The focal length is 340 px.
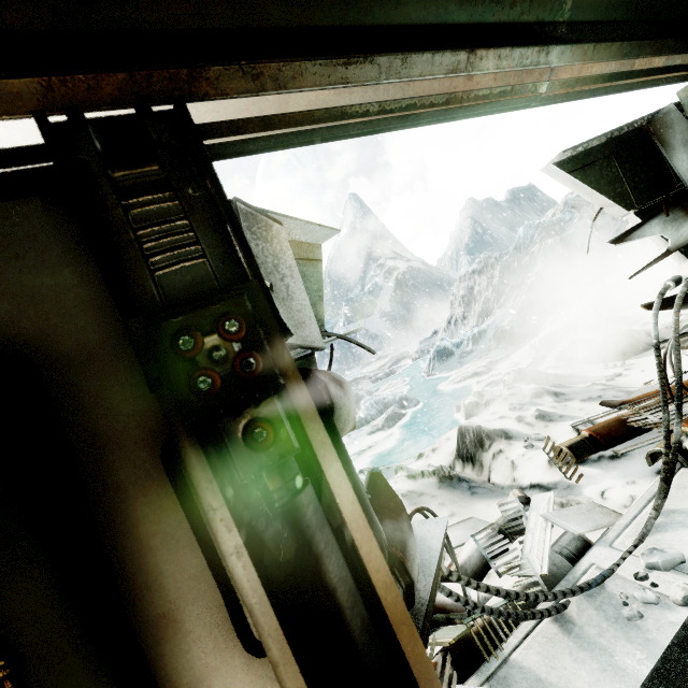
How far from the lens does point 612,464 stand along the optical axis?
352 centimetres

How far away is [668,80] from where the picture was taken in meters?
2.16

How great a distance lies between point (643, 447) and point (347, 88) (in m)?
4.37

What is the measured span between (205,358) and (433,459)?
22.5 feet

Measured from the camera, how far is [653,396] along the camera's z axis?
4191mm

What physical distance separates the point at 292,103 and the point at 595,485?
4.13 metres

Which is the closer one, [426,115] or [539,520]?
[426,115]

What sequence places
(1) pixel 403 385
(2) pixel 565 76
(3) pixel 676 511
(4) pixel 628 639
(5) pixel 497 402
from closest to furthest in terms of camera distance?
(2) pixel 565 76, (4) pixel 628 639, (3) pixel 676 511, (5) pixel 497 402, (1) pixel 403 385

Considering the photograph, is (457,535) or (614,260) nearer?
(457,535)

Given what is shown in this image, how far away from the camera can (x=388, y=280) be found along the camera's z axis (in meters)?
56.5

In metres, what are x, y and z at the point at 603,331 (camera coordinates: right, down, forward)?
(6.58, -0.31, 8.72)

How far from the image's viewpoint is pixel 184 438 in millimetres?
683

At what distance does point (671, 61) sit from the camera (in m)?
2.02

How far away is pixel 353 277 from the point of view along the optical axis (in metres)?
68.2

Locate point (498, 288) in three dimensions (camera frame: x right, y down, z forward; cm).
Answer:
(860, -309, 1917)

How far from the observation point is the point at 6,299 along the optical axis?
0.77 meters

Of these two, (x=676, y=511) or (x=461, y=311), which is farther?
(x=461, y=311)

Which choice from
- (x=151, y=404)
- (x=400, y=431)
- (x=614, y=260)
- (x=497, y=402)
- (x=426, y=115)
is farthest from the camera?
(x=614, y=260)

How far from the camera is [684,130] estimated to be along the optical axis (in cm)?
271

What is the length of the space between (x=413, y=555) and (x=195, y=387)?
4.18 feet

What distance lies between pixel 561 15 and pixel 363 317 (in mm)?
50996

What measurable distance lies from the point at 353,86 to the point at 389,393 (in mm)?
13319

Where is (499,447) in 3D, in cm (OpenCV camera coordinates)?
(221, 148, 490)
